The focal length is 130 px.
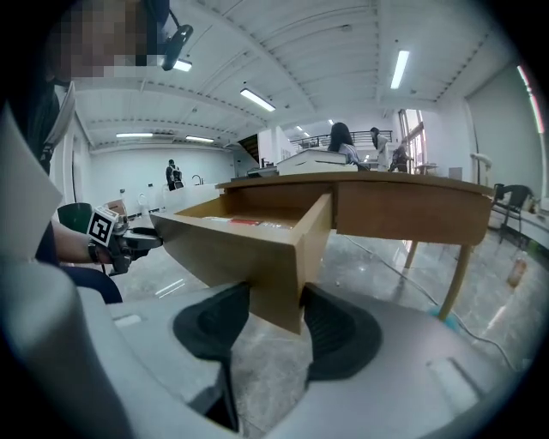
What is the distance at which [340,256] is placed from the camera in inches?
28.08

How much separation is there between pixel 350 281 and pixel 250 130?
19.102ft

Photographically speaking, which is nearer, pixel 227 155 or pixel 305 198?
pixel 305 198

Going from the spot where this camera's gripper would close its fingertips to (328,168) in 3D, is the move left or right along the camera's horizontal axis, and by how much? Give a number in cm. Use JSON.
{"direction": "right", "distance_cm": 17.3}

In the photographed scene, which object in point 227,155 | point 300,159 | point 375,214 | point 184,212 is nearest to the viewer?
point 375,214

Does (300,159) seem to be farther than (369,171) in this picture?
Yes

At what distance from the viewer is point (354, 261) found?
64.2 centimetres

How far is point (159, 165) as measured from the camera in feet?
12.55

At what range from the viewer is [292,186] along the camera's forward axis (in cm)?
34.7

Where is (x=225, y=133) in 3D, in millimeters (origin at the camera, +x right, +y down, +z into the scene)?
(-2039, -3536, 4561)

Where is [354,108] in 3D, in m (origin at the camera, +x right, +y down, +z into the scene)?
(2.382, -3.321, 2.797)

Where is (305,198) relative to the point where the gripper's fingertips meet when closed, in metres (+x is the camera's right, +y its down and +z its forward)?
(0.090, -0.109, 0.234)

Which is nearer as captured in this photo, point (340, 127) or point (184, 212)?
point (184, 212)

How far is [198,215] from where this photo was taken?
344 mm

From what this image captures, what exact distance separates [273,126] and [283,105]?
1.02 meters

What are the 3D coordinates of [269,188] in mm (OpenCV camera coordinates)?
(-16, -95, 387)

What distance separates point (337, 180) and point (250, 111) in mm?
4744

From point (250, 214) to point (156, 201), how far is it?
5809 millimetres

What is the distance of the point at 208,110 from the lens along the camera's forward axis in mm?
2919

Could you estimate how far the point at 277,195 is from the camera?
1.256ft

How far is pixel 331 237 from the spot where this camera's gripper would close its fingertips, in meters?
0.99

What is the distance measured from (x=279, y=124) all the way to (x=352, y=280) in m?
5.06

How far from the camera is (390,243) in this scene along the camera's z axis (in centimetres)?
76.0

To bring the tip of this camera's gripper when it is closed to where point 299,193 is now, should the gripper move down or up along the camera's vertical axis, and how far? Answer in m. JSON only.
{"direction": "up", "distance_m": 0.124}

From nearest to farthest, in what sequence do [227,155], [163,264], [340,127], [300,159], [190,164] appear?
[300,159]
[163,264]
[340,127]
[190,164]
[227,155]

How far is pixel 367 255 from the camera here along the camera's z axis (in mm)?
679

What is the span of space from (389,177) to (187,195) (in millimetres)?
2593
